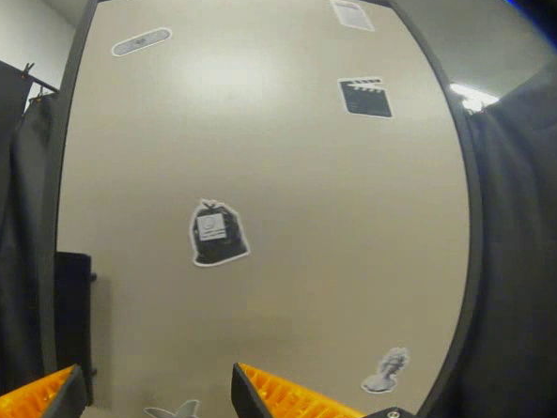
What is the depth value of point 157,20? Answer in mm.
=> 240mm
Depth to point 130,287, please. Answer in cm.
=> 19.5cm
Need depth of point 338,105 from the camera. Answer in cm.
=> 23.4cm
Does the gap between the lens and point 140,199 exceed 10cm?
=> yes
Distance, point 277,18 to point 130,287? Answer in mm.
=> 312mm
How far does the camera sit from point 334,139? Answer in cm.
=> 22.8cm
